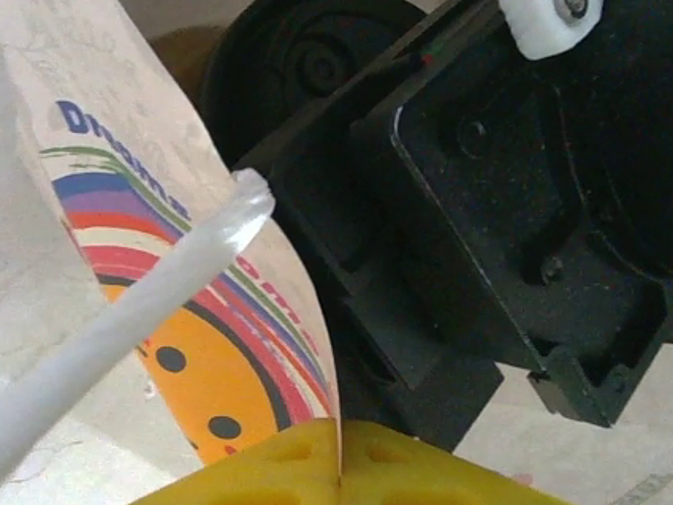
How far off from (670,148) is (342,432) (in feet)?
0.183

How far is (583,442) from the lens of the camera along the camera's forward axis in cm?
43.6

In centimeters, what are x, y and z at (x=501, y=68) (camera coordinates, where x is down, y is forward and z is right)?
(-2.4, 8.1, 2.2)

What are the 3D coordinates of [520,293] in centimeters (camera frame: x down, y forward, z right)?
(0.6, 8.5, 2.5)

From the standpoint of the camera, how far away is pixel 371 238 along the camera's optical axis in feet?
0.288

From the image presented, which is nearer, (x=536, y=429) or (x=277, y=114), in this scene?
(x=277, y=114)

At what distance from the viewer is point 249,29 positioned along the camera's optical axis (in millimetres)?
153

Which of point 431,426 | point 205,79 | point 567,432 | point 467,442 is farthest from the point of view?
point 567,432

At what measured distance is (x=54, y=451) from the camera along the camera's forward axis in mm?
287

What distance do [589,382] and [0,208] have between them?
27.8cm

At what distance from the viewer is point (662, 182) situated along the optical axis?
79 mm

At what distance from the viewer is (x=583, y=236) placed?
0.090 metres

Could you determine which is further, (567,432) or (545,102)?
(567,432)

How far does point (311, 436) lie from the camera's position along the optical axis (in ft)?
0.279

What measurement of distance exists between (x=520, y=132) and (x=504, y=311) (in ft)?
0.079

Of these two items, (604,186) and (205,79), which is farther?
(205,79)

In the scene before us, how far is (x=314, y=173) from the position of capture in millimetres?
84

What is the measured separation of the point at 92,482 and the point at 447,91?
0.281 meters

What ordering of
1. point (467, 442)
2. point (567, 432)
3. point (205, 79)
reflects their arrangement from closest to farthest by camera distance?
1. point (205, 79)
2. point (467, 442)
3. point (567, 432)

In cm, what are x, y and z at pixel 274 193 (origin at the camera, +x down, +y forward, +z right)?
(-0.8, 8.2, -0.8)

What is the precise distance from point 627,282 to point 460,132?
4.1 centimetres

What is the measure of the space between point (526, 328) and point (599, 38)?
0.132ft

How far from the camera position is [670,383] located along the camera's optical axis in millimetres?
488
